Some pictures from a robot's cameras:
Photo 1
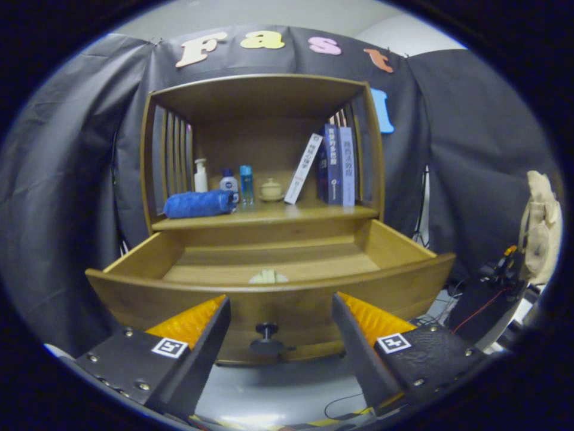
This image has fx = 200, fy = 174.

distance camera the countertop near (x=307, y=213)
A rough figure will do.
Approx. 44cm.
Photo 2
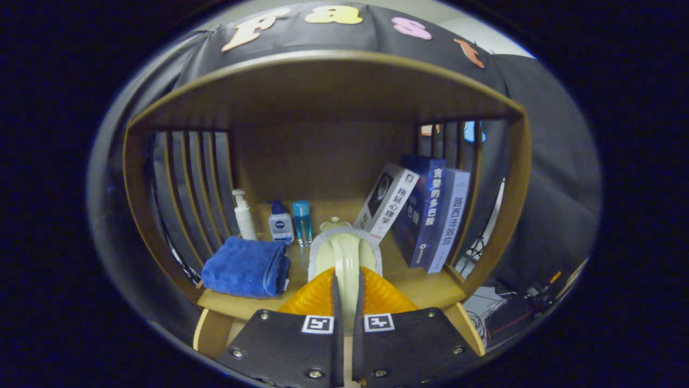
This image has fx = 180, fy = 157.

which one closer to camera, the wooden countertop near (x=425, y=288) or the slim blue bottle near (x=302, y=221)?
The wooden countertop.
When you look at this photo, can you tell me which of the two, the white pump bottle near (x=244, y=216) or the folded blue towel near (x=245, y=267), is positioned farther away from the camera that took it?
The white pump bottle.
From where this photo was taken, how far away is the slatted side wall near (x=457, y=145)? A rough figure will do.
Approx. 28cm.
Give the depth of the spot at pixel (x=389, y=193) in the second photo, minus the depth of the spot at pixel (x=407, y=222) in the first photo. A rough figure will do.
-65cm.
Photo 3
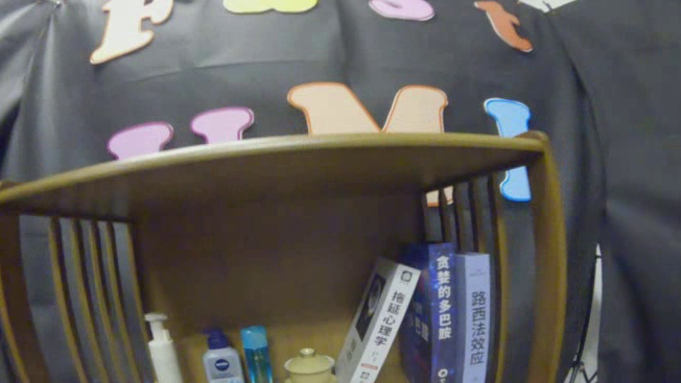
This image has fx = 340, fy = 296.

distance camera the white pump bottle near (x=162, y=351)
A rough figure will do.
Approx. 43cm.
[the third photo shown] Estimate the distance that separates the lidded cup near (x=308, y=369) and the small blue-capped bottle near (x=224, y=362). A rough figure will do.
Approx. 14cm.
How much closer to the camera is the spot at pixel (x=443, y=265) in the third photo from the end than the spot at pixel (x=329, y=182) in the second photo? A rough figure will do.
29cm.
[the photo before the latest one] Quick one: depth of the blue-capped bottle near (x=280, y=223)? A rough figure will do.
Approx. 42cm.
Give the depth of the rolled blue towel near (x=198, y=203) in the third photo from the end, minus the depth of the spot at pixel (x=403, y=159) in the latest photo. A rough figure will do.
10cm.
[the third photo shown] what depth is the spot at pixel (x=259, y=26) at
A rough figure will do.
Approx. 71cm.
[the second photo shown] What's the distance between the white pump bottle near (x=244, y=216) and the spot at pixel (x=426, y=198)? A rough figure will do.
Approx. 42cm.
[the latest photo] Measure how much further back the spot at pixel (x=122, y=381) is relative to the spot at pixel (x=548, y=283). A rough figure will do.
Approx. 5cm.
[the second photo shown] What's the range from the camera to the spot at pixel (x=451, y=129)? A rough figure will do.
Approx. 31cm.
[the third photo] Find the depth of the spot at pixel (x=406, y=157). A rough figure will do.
Approx. 32cm.
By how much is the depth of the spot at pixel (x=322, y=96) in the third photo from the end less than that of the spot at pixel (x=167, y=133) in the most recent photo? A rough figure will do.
17cm.
